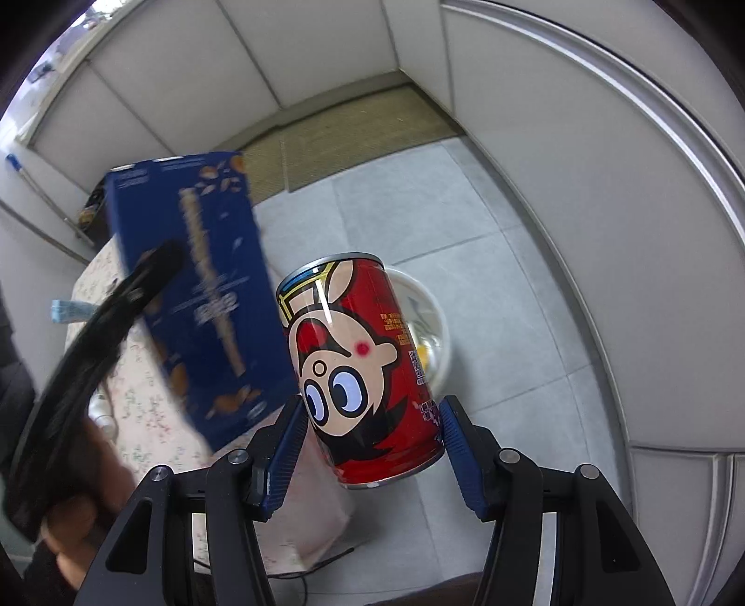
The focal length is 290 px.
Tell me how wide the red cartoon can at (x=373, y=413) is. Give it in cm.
about 4.5 cm
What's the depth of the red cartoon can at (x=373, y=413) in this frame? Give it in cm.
about 9.3 cm
